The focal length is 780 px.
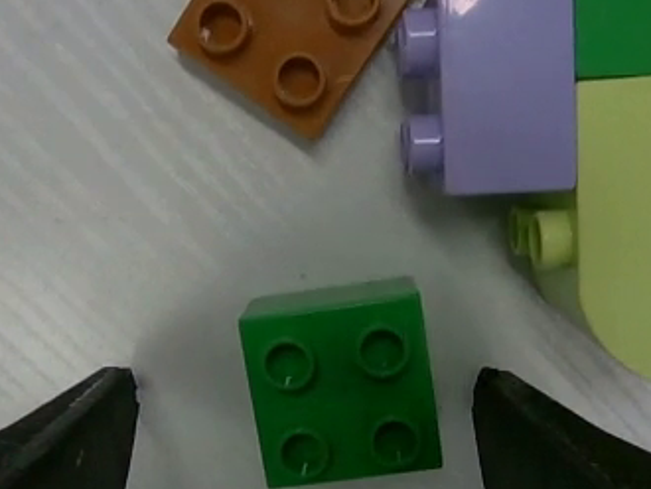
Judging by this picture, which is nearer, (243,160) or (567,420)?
(567,420)

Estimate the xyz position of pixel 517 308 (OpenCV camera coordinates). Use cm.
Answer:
(3.6, 1.2, 14.7)

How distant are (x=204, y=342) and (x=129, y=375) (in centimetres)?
1.6

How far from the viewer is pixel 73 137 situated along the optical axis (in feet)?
0.479

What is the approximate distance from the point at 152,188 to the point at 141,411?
4.4 cm

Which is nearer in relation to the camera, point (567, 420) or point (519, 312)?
point (567, 420)

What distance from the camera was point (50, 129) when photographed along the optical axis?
0.146 m

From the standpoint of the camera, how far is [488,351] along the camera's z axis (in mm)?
149

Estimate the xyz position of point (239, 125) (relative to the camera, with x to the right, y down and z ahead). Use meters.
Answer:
(-0.016, -0.022, 0.145)

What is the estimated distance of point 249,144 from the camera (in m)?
0.145

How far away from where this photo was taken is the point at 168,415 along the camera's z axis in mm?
152

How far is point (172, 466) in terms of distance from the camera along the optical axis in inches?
6.04

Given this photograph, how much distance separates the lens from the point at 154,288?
5.87 inches

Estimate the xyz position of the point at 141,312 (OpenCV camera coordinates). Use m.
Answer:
(-0.036, 0.013, 0.150)

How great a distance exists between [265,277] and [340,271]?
0.047 ft

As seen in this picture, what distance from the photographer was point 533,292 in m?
0.147

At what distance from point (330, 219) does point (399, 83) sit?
2.8 centimetres

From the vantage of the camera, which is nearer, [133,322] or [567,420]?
[567,420]

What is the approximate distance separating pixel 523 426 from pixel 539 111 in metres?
0.047

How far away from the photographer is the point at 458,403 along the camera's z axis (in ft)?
0.492

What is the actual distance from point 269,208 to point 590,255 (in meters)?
0.059
